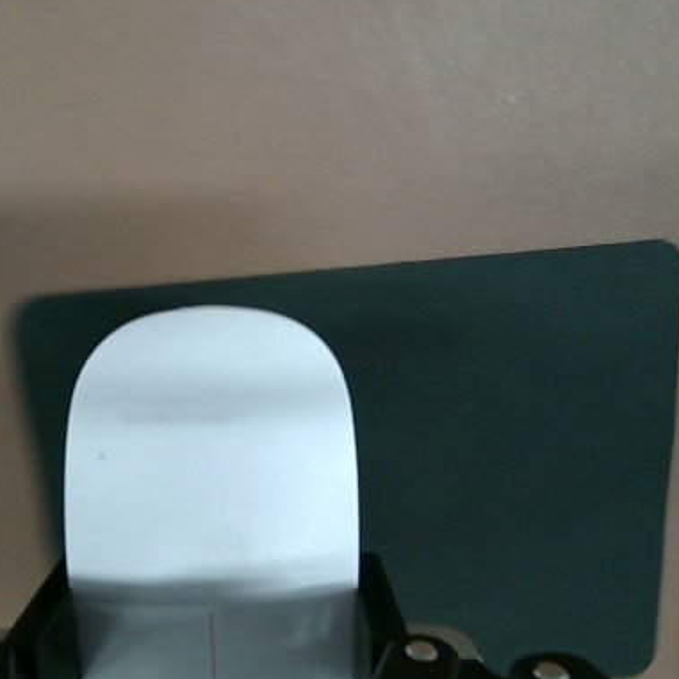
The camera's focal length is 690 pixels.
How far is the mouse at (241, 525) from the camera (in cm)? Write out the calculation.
Actual span ≈ 6.1 cm
Endpoints: (65, 525), (359, 525)
Span in the image = 359 − 65 = 294 px
Distance from the camera = focal length × actual span / span in the image = 690 × 6.1 / 294 = 14.3 cm
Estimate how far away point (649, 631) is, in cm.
24.7
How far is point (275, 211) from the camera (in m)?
0.198
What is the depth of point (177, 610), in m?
0.142
